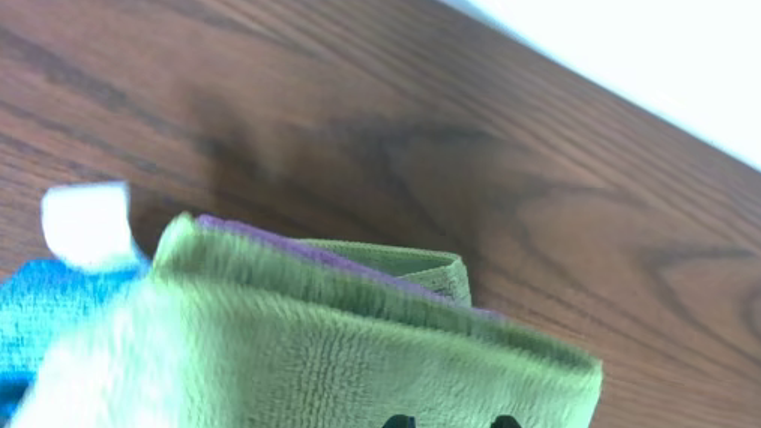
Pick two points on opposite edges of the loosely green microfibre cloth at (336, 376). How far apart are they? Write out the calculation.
Physical size ≈ 15.7 cm
Endpoints: (40, 375), (601, 377)
Size in the image = √((601 − 40)² + (377 − 375)²) = 561 px
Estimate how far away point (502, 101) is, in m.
0.293
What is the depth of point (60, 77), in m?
0.212
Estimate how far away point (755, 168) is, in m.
0.370
